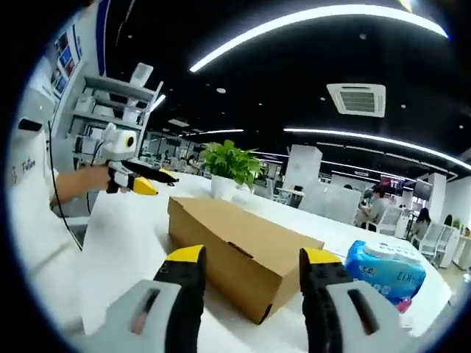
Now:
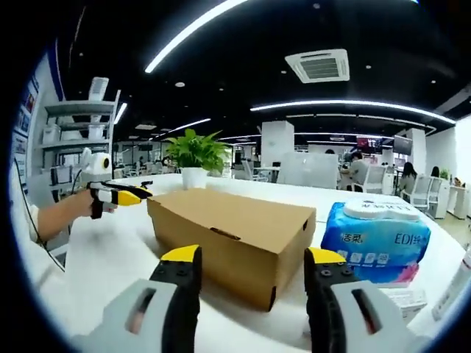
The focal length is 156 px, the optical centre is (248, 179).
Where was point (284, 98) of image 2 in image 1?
[318, 125]
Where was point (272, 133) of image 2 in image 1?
[300, 156]
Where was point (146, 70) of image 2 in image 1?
[191, 70]
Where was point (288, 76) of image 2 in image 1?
[326, 103]
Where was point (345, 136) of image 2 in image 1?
[370, 172]
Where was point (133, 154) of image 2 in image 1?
[160, 145]
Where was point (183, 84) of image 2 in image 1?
[224, 91]
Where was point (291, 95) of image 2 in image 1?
[325, 123]
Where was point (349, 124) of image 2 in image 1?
[375, 161]
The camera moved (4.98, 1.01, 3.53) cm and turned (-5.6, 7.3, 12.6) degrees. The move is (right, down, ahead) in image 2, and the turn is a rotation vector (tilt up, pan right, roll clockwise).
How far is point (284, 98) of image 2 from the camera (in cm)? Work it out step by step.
In image 1: (318, 125)
Lens distortion: too large to triangulate
Estimated depth ≈ 350.0 cm
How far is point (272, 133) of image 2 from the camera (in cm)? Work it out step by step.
In image 1: (300, 156)
Lens distortion: small
With the camera's turn undone = (300, 156) rotated by (5.6, -7.3, -12.6) degrees = (272, 133)
Disparity in x = 272 − 272 = 0 px, too small to triangulate
Estimated depth ≈ 560.0 cm
